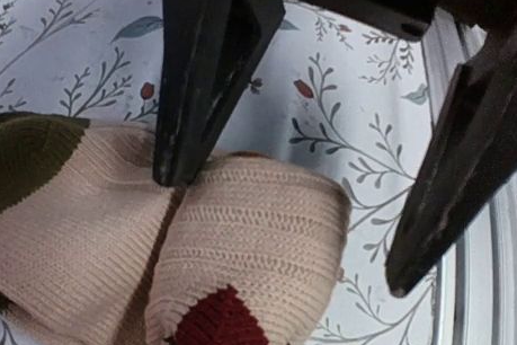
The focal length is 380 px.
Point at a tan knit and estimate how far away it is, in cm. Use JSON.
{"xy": [258, 227], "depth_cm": 8.9}
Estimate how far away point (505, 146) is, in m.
0.062
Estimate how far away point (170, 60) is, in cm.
8.4
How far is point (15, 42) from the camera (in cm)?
13.9
